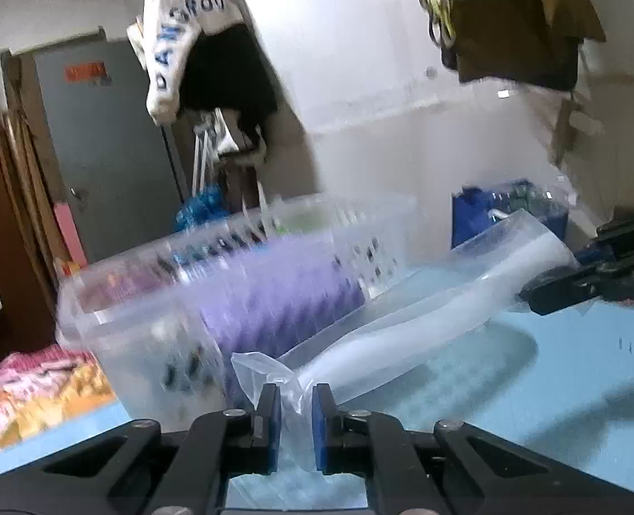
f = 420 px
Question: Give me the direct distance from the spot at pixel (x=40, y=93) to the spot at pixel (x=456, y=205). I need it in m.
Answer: Approximately 2.576 m

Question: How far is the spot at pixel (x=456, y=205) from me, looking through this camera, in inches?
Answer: Approximately 34.4 in

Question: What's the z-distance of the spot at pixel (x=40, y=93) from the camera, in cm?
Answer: Approximately 209.7 cm

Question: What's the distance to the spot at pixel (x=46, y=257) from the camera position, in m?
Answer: Approximately 2.204 m

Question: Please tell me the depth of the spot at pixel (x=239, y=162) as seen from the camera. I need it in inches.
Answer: Approximately 63.7 in

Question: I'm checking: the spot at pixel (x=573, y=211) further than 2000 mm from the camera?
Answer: No

